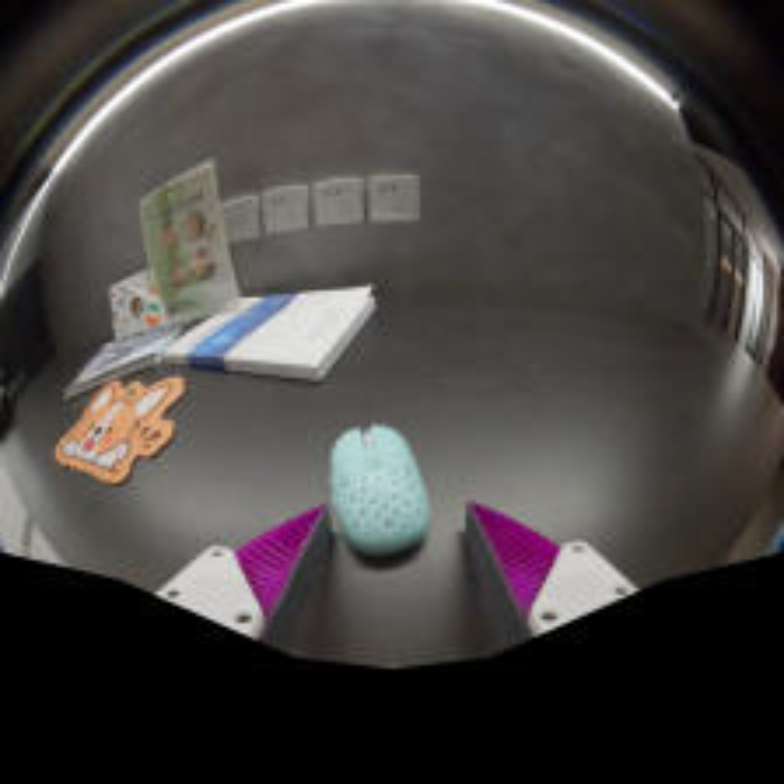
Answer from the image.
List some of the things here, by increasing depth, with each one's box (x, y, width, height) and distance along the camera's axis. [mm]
- mint green computer mouse: [329, 424, 101, 132]; 174 mm
- white booklet: [161, 287, 213, 95]; 391 mm
- white booklet: [140, 161, 98, 165]; 400 mm
- white wall socket: [220, 196, 39, 46]; 469 mm
- white wall socket: [368, 175, 52, 45]; 469 mm
- white wall socket: [312, 178, 52, 50]; 470 mm
- white wall socket: [262, 186, 46, 48]; 472 mm

